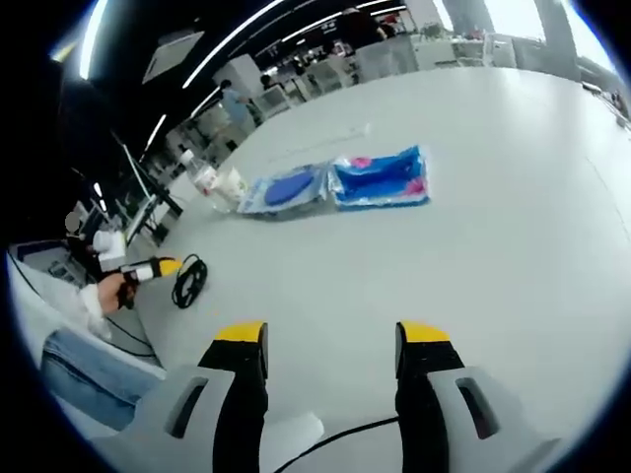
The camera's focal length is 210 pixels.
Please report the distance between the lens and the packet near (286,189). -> I'd say 36 cm.
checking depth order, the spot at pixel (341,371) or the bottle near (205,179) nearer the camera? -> The spot at pixel (341,371), I think.
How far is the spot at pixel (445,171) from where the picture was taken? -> It's about 24 cm away.
